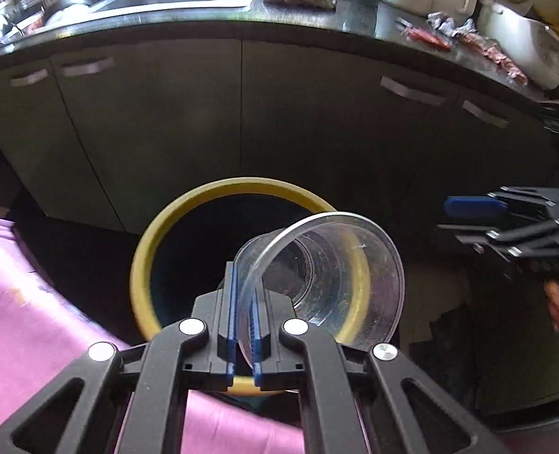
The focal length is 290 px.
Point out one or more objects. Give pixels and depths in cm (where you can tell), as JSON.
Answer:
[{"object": "bin", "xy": [144, 264], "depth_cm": 25.3}, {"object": "clear cup", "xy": [330, 269]}]

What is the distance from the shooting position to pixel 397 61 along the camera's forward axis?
401 mm

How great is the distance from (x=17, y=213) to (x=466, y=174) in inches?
66.25

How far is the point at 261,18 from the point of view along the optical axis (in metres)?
0.360

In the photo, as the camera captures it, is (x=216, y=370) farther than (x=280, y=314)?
No

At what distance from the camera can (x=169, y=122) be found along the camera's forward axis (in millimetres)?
531

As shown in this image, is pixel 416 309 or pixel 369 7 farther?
pixel 416 309

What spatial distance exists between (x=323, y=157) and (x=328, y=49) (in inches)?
9.57

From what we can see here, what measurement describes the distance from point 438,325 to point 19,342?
110.6 cm

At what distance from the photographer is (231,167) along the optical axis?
63.8 cm

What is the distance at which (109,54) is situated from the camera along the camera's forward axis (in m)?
0.386

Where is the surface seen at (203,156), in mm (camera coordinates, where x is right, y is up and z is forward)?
(-168, 157, 610)

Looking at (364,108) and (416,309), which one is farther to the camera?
(416,309)

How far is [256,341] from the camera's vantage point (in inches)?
3.21

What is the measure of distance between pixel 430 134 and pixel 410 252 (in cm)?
50.9

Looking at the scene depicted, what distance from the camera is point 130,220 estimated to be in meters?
0.854

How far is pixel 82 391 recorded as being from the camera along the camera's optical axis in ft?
0.155

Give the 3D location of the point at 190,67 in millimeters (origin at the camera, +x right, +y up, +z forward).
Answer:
(-150, 280, 427)
